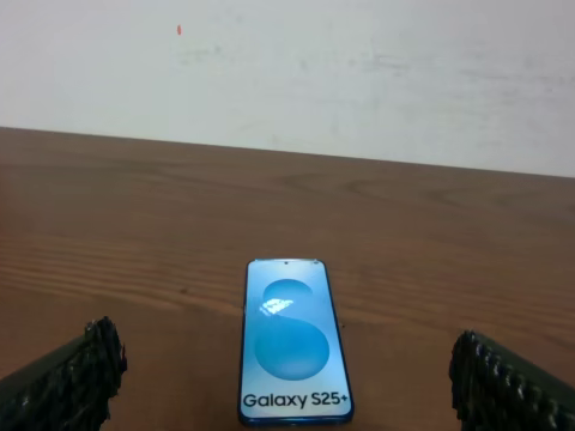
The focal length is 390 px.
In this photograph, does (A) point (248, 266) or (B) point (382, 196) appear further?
(B) point (382, 196)

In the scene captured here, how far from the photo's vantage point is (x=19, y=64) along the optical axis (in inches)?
22.31

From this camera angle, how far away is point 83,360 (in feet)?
0.27

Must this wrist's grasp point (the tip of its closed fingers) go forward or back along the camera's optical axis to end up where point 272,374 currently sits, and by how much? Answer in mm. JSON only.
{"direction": "forward", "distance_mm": 170}

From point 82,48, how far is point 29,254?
33.2cm

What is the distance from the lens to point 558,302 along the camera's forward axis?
14.02 inches

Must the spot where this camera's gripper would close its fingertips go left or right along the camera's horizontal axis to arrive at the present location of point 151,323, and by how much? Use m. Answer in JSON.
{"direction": "left", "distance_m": 0.106}

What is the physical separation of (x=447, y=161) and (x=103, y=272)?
504mm

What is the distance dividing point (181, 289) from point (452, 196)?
371 millimetres

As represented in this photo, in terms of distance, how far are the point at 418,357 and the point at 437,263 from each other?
0.13 metres

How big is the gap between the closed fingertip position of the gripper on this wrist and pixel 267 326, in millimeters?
212

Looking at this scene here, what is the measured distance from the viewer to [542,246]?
0.43 meters

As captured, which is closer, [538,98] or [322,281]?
[322,281]

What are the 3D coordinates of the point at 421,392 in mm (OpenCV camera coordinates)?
(93, 123, 270)

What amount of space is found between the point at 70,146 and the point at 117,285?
0.34 m

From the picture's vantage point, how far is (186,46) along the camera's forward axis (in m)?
0.54

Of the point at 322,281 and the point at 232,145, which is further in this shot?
the point at 232,145

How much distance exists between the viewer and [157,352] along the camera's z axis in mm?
284

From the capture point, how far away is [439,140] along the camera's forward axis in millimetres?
587

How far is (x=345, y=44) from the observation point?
0.53 metres

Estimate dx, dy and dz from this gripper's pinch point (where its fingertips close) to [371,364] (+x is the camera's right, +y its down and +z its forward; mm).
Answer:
(63, 76, 191)

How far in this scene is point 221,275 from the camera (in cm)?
35.8

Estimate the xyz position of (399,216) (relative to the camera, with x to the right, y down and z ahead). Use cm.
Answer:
(13.5, 0.1, 47.0)

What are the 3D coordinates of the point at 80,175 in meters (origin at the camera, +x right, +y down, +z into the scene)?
(-0.270, -0.052, 0.505)

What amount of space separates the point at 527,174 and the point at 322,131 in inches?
12.89

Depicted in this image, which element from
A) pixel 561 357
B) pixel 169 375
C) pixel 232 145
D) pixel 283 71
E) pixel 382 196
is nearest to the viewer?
pixel 169 375

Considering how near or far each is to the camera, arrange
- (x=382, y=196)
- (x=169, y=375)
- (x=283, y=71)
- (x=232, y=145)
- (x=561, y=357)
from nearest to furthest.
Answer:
(x=169, y=375) < (x=561, y=357) < (x=382, y=196) < (x=283, y=71) < (x=232, y=145)
